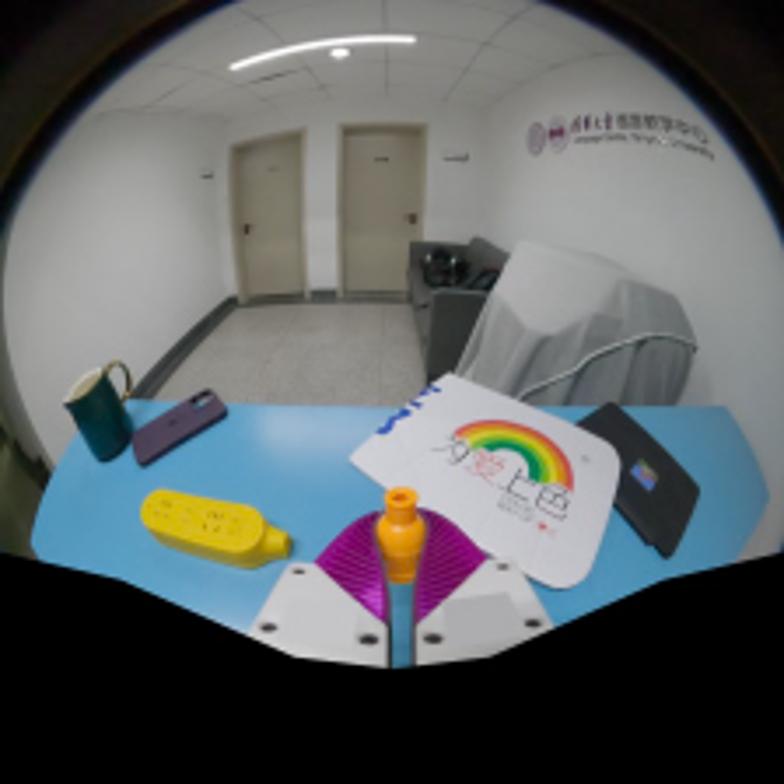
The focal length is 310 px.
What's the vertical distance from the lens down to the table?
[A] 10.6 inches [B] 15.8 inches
A
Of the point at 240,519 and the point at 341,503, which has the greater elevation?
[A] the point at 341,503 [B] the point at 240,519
B
